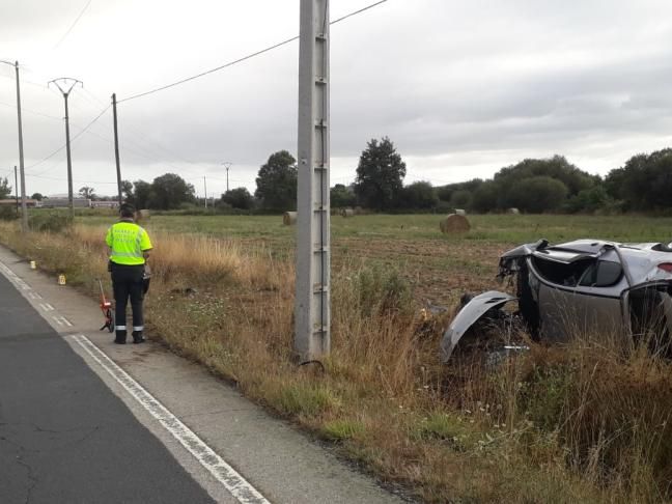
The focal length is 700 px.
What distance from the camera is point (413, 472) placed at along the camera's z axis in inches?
172

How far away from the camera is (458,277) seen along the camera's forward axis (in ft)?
50.6

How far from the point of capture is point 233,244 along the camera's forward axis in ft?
59.3

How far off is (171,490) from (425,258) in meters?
17.2

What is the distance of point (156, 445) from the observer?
5002 mm

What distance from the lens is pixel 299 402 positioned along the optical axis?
5.73m

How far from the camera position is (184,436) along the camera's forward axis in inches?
206

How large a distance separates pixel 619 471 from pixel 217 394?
352 centimetres

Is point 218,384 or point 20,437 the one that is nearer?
point 20,437

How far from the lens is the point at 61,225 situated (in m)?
32.6

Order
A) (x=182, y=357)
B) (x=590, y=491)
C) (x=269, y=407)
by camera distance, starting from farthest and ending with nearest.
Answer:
(x=182, y=357) → (x=269, y=407) → (x=590, y=491)

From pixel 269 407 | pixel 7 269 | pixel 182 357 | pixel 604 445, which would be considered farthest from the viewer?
pixel 7 269

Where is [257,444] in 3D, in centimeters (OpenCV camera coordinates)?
(-57, 140, 506)

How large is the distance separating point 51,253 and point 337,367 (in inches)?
656

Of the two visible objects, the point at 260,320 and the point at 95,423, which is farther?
the point at 260,320

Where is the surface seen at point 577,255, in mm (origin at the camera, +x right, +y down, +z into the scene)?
(2203, 33, 6434)

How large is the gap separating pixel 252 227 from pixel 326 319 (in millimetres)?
41872

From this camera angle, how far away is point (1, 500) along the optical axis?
4.03m

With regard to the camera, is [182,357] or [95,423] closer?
[95,423]

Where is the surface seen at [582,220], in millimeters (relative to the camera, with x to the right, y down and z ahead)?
(19377, -2489, 55418)

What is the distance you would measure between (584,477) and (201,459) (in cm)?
245

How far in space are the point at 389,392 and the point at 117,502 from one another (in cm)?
258

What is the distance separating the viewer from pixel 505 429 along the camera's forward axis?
5011 mm
